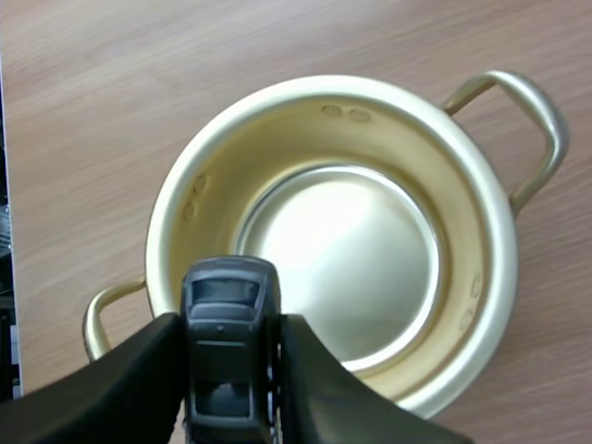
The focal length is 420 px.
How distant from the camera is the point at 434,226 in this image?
23.5 centimetres

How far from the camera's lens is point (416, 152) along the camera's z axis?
0.700ft

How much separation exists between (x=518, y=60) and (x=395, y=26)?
0.079 m

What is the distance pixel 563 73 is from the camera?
251 mm

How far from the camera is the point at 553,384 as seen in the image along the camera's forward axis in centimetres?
21.8

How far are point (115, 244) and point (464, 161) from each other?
0.228 m

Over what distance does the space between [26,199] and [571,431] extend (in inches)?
14.83

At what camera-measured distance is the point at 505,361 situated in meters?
0.225

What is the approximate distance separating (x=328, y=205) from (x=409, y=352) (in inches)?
3.70

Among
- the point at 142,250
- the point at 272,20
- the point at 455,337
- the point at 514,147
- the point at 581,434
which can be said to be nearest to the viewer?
the point at 455,337

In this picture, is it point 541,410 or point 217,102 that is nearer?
point 541,410

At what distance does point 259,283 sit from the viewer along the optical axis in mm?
109

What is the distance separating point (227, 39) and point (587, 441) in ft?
1.060

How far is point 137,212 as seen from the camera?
11.44 inches

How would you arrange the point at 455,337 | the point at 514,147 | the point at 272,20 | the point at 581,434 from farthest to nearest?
the point at 272,20, the point at 514,147, the point at 581,434, the point at 455,337

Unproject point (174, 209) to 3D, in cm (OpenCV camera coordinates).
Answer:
(-6.2, -0.6, 21.4)

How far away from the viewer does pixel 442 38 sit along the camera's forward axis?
0.272 metres

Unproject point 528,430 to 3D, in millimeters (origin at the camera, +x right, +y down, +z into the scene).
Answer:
(117, 105, 216)

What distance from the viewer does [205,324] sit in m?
0.104

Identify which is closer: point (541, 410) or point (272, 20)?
point (541, 410)

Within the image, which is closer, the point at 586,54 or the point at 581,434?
the point at 581,434

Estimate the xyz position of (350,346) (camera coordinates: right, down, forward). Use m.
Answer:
(0.030, 0.069, 0.235)

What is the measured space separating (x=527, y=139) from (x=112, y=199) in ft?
0.892
